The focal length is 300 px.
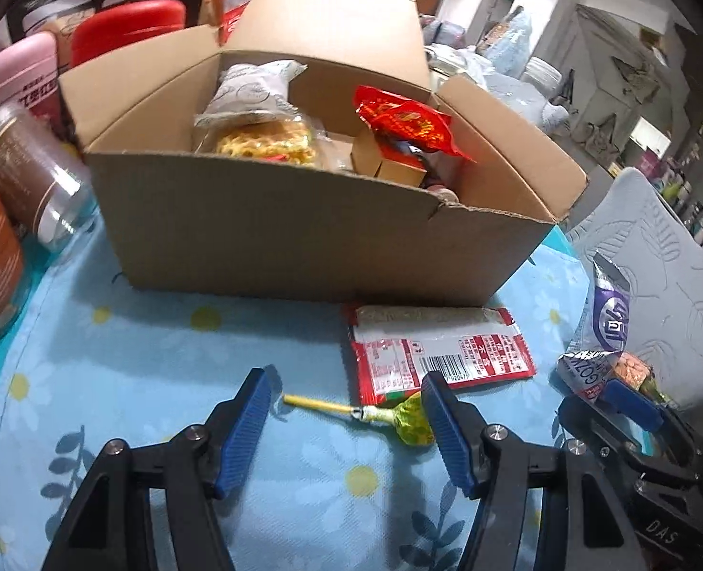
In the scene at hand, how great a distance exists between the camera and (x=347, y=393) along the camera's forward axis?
0.437 feet

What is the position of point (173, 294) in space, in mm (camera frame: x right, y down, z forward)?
(-96, 4, 137)

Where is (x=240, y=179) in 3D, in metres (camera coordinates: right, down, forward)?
(-0.037, -0.036, 0.090)

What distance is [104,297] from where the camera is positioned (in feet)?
0.397

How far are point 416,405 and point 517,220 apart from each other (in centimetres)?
9.8

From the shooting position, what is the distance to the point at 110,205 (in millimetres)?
88

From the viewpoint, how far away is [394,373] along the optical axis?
0.138 m

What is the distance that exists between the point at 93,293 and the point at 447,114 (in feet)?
1.062

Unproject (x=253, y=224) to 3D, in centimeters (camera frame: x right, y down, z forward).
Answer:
(-3.8, -2.4, 10.8)

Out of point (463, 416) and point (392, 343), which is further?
point (392, 343)

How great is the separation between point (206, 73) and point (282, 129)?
0.315 ft

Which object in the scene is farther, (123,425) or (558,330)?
(558,330)

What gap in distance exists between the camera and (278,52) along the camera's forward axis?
0.219 m

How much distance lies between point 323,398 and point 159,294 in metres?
0.103

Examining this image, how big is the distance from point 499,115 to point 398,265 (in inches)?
6.68

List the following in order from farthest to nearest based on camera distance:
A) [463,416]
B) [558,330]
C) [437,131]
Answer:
1. [558,330]
2. [437,131]
3. [463,416]

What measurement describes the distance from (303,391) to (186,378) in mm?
55

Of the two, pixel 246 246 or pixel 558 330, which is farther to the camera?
pixel 558 330

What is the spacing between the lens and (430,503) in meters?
0.107

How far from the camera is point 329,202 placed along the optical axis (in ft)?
0.335

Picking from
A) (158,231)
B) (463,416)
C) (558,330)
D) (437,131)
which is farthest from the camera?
(558,330)

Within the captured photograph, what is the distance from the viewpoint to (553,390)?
17.0 cm

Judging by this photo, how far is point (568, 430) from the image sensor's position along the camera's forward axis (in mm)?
103
